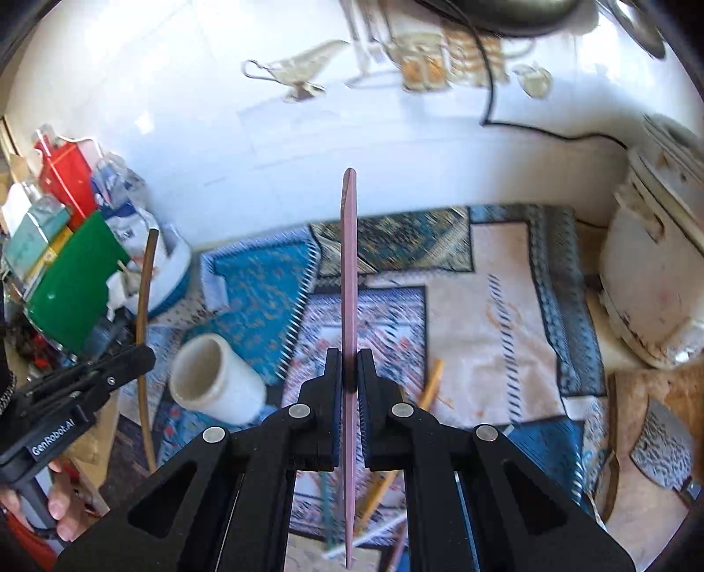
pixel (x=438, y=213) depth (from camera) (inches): 14
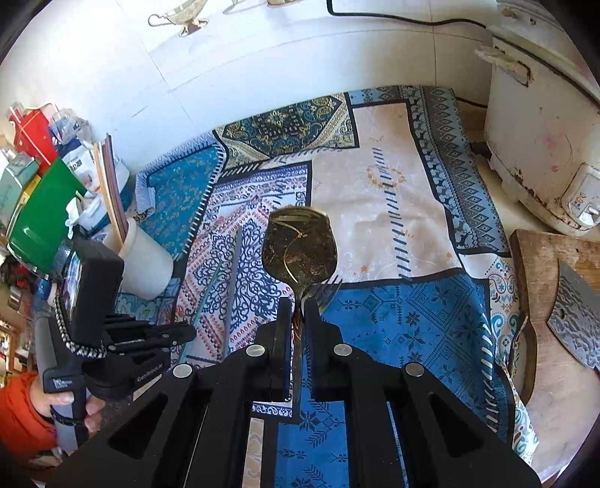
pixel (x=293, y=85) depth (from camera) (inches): 12
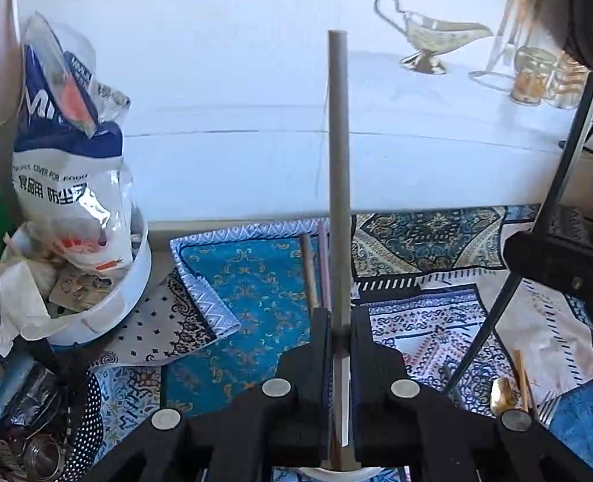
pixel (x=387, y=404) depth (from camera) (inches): 3
